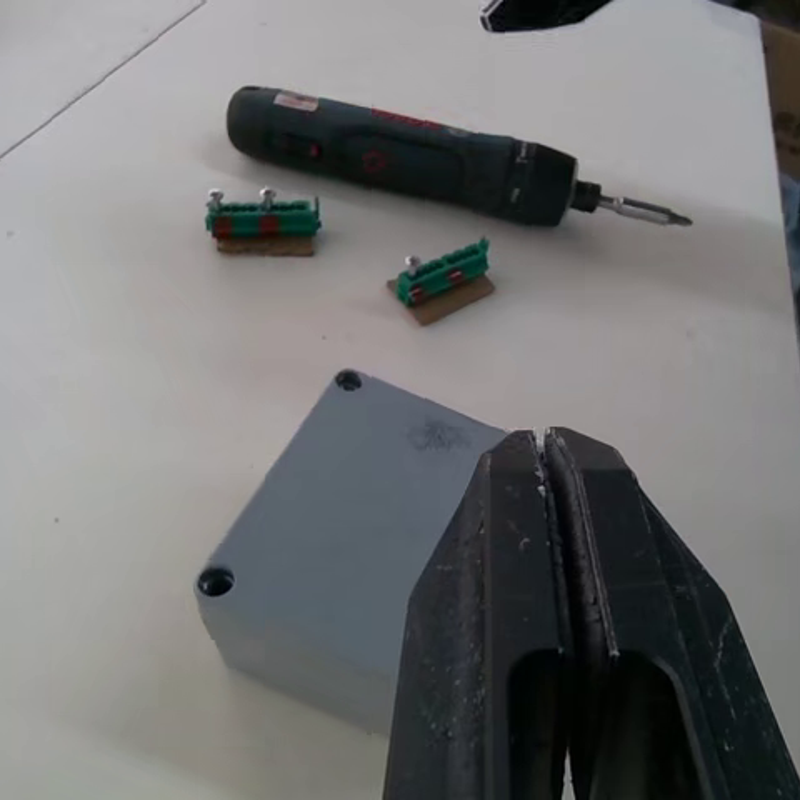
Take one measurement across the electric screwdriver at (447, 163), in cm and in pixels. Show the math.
Real size ≈ 23.9 cm
Edge pixels: (227, 110), (691, 222)
Size in the image = √((691 - 227)² + (222 - 110)²) = 477 px
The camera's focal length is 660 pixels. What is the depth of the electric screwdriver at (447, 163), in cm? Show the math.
Distance = focal length × real size / size in the image = 660 × 23.9 / 477 = 33.1 cm
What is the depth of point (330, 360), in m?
0.262
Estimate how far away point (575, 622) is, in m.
0.063
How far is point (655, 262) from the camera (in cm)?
34.5
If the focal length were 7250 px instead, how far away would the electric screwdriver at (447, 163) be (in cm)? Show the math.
Distance = focal length × real size / size in the image = 7250 × 23.9 / 477 = 363.3 cm
